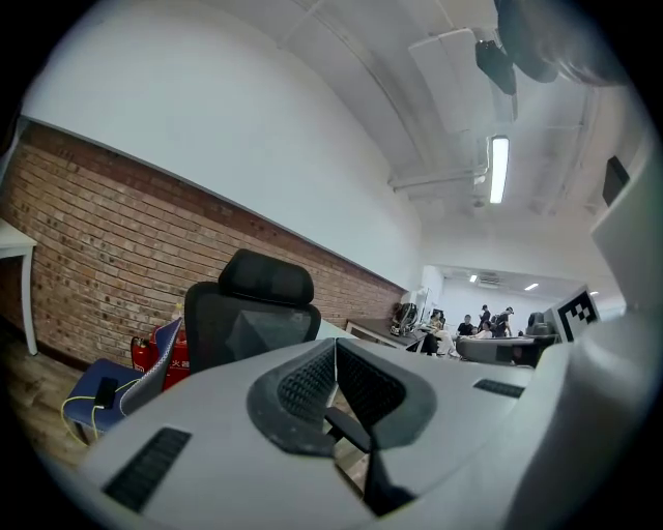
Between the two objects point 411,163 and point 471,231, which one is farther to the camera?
point 471,231

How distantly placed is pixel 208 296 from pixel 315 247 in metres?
1.06

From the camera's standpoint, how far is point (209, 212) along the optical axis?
2.666 feet

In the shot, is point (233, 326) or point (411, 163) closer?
point (233, 326)

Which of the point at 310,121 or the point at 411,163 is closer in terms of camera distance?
the point at 310,121

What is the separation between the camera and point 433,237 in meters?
2.90

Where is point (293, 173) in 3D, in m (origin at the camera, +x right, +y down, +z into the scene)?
(-0.266, -0.667, 1.033)

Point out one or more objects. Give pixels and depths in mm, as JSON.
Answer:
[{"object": "chair", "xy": [250, 311], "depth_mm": 492}]

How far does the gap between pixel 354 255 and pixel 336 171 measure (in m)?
0.84

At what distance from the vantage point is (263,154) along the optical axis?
2.825 ft

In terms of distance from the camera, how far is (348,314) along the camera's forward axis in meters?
1.86

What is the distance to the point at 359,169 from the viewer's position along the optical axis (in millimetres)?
1521

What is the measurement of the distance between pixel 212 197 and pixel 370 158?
1703mm

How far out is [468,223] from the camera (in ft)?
8.10

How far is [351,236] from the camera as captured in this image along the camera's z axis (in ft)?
5.07

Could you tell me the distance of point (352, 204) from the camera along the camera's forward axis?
4.931 ft

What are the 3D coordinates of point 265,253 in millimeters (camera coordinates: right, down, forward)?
(-476, -84, 1106)

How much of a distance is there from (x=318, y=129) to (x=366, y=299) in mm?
2012
